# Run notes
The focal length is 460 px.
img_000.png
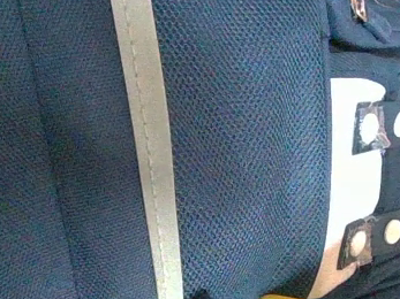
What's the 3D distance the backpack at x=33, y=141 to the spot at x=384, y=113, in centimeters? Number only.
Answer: 18.6
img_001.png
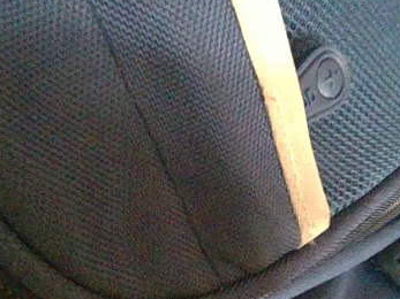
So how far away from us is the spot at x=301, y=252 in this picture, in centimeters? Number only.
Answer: 10.0
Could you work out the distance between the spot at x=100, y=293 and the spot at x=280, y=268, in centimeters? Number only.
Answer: 3.9
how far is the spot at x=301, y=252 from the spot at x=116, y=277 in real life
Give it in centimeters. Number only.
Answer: 4.2
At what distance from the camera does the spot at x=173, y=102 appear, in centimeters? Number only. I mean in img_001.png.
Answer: 7.8
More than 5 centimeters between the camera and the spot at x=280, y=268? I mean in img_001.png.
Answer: yes
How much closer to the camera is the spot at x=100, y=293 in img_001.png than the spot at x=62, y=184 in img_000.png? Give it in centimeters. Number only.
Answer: 2.8
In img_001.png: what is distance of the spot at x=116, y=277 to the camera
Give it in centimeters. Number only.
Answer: 8.2
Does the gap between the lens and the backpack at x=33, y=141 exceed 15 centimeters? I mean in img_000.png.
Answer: no
